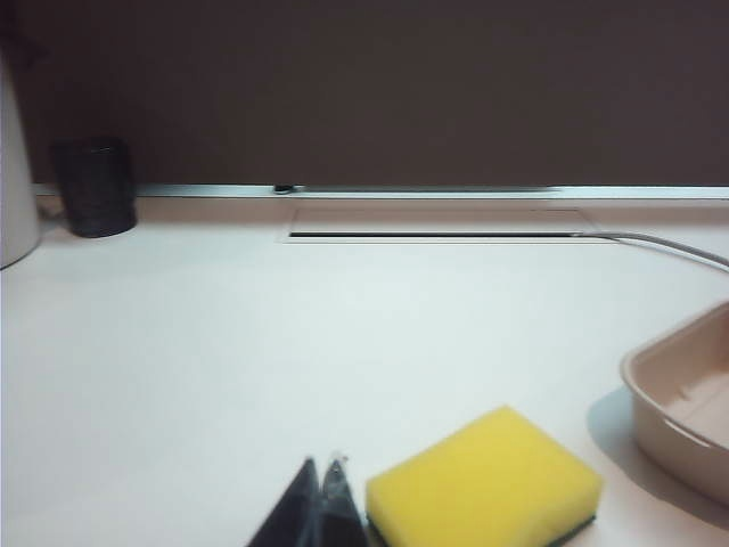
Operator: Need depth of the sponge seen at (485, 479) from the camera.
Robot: The depth is 25.4 centimeters.
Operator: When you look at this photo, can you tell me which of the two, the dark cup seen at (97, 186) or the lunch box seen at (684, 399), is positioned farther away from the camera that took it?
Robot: Farther: the dark cup
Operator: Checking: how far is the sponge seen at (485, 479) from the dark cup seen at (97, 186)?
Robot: It comes to 50.0 centimeters.
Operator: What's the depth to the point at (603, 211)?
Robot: The point at (603, 211) sits about 69.0 centimeters away.
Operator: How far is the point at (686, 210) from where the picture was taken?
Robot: Estimated at 70.2 centimeters.
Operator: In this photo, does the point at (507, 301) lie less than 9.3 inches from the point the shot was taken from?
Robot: no
